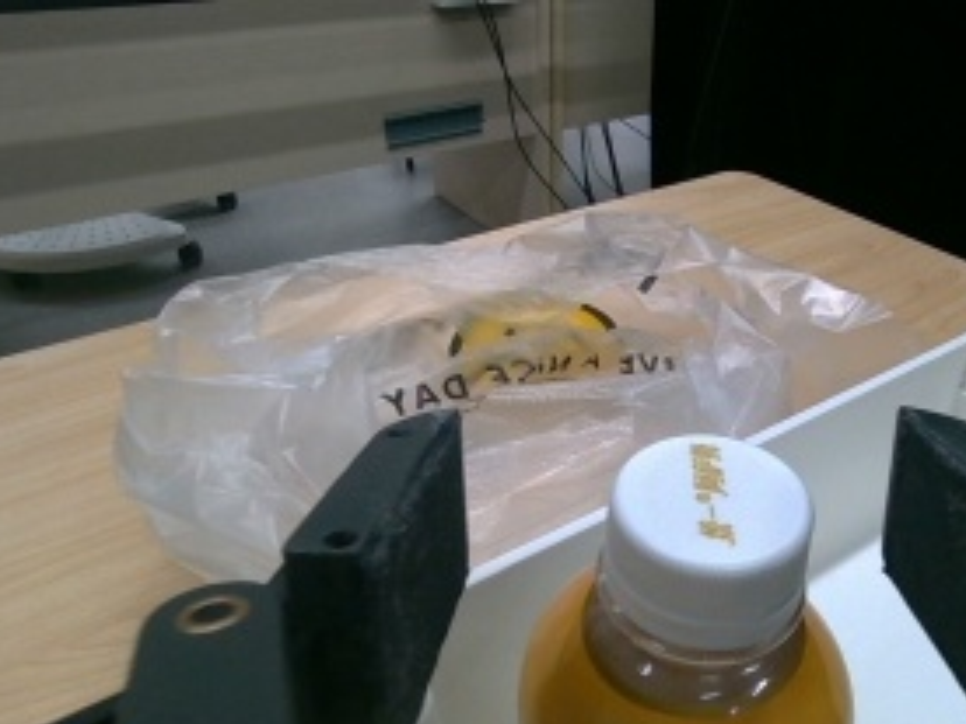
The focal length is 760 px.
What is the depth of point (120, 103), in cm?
120.4
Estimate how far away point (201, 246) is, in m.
1.88
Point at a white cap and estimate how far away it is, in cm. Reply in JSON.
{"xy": [708, 505], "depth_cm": 8.9}
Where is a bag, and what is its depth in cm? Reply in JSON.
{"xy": [607, 337], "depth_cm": 40.4}
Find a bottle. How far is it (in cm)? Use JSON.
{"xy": [684, 669], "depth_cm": 11.0}
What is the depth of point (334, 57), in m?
1.35
